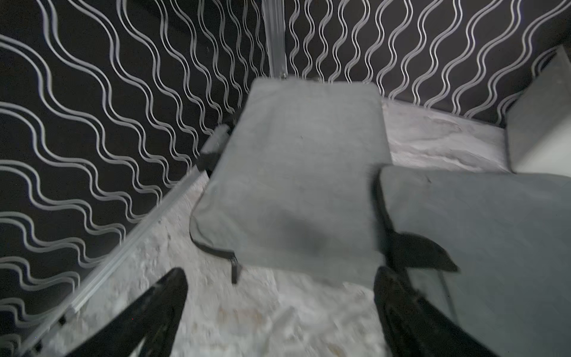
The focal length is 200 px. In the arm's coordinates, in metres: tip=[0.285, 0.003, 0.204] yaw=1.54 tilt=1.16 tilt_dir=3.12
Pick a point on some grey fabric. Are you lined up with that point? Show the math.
Grey fabric: at (488, 231)
Going straight down, the gripper lands at: (284, 323)
Gap right in the picture ≈ 0.225 m
Gap up in the picture ≈ 0.071 m
Picture right, in the arm's axes = (cos(yaw), sin(yaw)) = (cos(1.54), sin(1.54)) = (0.031, 1.000)
Picture up, in the arm's axes = (-sin(yaw), cos(yaw)) = (-1.000, 0.031)
Move = gap right × picture right + gap up × picture up = 0.225 × (0.031, 1.000) + 0.071 × (-1.000, 0.031) = (-0.064, 0.227) m
Goal = tip + move = (0.285, 0.003) + (-0.064, 0.227) = (0.221, 0.230) m
Distance to move = √((-0.064)² + 0.227²) = 0.236 m
Lined up (within 0.02 m)? 0.236 ≥ 0.02, so no
